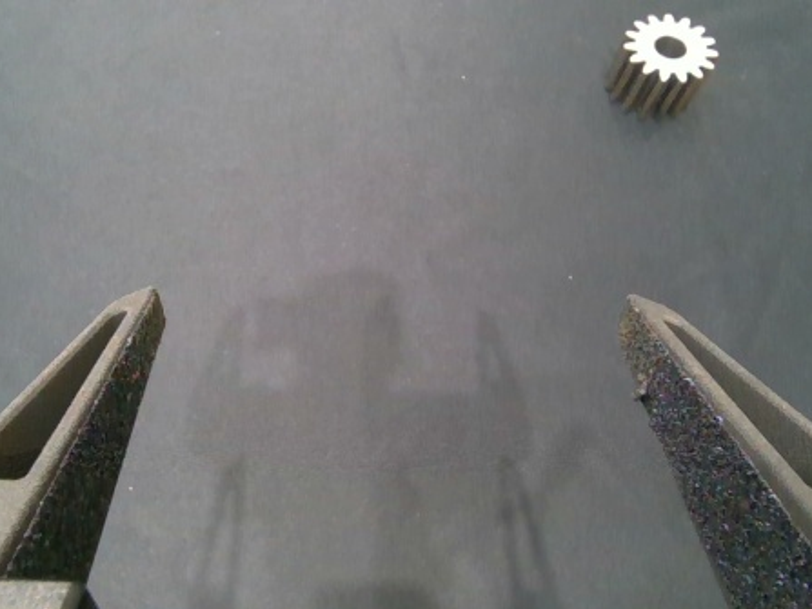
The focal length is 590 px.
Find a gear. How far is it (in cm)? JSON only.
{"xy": [662, 66], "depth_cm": 26.8}
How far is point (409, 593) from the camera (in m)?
0.211
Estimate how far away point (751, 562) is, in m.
0.082
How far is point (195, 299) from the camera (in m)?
0.257
